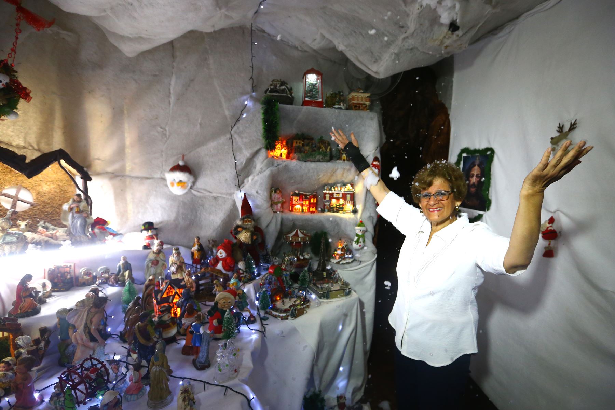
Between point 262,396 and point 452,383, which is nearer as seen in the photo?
point 452,383

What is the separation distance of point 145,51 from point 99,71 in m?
0.49

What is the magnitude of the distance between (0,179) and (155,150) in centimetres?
127

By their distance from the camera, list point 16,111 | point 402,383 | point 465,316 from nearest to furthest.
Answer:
1. point 465,316
2. point 402,383
3. point 16,111

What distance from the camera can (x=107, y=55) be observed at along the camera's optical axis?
2.93 meters

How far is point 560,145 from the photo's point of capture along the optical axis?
206 centimetres

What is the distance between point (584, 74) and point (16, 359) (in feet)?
12.4

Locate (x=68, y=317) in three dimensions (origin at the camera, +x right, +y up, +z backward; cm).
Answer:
(-143, -67, -174)

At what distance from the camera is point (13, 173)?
2.40 metres

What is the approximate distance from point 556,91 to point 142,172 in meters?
3.86

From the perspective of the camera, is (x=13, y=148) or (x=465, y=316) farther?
(x=13, y=148)

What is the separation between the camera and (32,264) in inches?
86.4

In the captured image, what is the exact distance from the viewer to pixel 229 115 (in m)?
3.44

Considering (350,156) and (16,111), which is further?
(16,111)

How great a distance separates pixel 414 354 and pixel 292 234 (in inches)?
78.3

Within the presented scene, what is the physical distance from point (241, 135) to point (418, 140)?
7.61 feet

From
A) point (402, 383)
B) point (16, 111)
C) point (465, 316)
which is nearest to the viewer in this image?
point (465, 316)

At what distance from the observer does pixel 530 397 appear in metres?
2.35

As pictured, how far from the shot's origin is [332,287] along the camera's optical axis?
2973 millimetres

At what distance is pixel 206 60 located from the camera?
3.34m

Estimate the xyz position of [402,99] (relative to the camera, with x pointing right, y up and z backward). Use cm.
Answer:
(127, 141, -389)

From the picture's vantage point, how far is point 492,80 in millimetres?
2832

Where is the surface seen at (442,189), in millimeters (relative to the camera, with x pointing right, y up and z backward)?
(743, 88, -1604)
